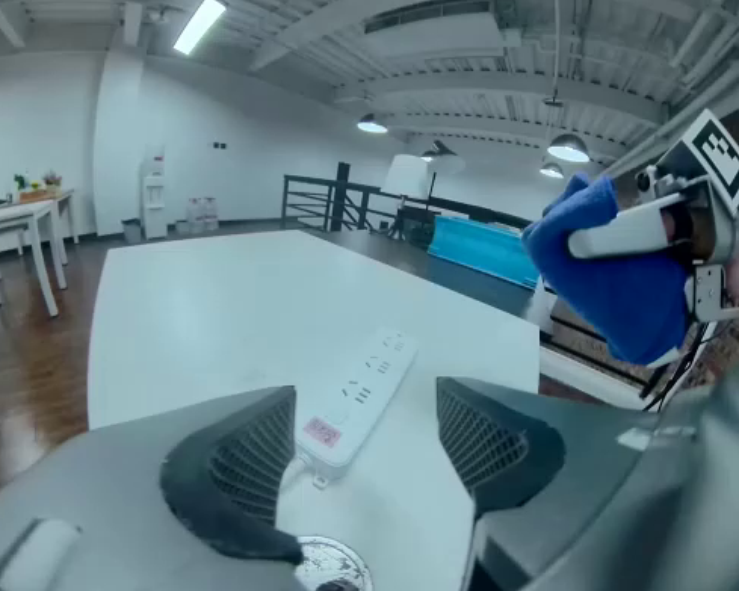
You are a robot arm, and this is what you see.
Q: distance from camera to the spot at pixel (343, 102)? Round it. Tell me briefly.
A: The depth of the spot at pixel (343, 102) is 12 ft.
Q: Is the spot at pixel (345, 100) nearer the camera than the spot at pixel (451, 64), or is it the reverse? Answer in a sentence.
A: Weighing the spot at pixel (345, 100) against the spot at pixel (451, 64) for camera distance, the nearer is the spot at pixel (451, 64).
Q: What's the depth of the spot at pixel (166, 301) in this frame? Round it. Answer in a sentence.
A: Measured from the camera, the spot at pixel (166, 301) is 1 ft away.
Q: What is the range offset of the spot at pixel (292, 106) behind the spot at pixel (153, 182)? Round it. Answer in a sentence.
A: The front-to-back separation from the spot at pixel (153, 182) back to the spot at pixel (292, 106) is 4 ft.
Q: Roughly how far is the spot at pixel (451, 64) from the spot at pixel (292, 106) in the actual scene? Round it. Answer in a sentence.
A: Taking depth into account, the spot at pixel (451, 64) and the spot at pixel (292, 106) are 9 ft apart.
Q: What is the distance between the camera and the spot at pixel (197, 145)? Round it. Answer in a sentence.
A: From where the picture was taken, the spot at pixel (197, 145) is about 8 ft away.
